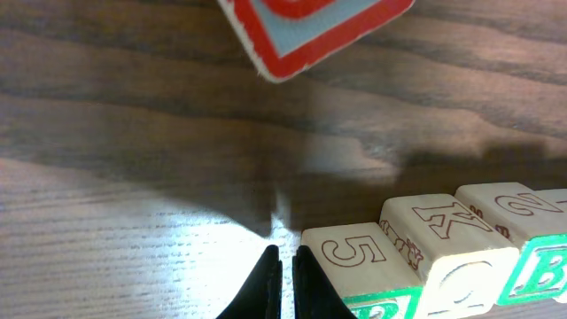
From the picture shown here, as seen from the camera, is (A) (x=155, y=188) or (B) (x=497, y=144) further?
(B) (x=497, y=144)

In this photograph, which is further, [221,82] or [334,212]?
[334,212]

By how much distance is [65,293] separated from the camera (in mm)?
96

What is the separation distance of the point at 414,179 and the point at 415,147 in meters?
0.013

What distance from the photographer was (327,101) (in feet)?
0.280

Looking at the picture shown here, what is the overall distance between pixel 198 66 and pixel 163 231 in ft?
0.177

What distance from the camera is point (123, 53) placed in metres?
0.069

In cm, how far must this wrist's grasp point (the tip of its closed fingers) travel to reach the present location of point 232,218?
2.2

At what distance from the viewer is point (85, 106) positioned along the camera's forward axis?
0.072 meters

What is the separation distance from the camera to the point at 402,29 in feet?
0.264

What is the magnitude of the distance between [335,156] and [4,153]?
0.091 meters

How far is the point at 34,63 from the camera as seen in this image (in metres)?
0.066

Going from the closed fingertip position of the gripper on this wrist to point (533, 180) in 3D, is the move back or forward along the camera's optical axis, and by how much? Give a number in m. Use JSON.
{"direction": "forward", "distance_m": 0.023}

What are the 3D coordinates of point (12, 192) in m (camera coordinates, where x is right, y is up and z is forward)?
(-0.075, -0.009, 0.078)

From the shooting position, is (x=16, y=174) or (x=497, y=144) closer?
(x=16, y=174)

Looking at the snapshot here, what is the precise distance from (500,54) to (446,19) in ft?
0.079

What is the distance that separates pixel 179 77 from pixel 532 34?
0.108 metres

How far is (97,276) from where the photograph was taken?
9.5 cm

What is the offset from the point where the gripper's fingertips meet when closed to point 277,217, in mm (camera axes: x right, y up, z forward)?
(-2, 14, 5)

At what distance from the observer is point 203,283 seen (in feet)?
0.349

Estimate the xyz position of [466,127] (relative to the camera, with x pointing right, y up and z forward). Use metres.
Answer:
(0.063, 0.011, 0.100)

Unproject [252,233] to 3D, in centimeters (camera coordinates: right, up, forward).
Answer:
(-1.2, -2.6, 10.1)

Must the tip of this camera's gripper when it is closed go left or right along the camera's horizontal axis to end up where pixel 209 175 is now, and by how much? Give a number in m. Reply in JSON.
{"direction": "left", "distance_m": 0.022}

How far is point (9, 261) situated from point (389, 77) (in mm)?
128

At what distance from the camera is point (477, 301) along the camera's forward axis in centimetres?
9.1
